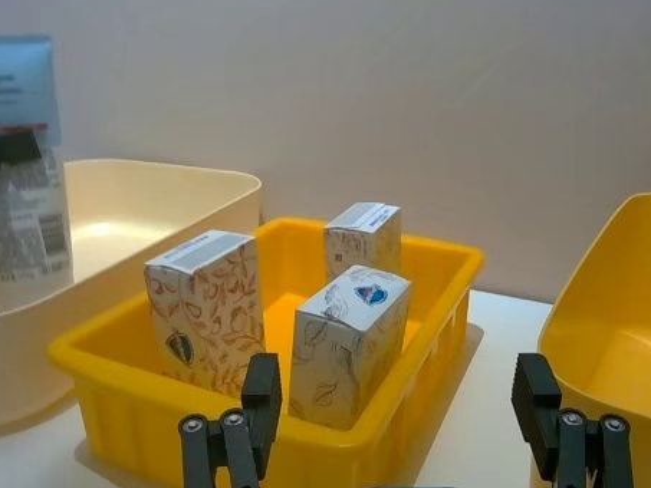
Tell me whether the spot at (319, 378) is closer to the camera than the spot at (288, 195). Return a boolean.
true
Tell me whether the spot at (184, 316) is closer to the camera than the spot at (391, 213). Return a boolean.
true
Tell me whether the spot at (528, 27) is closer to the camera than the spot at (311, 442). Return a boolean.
false
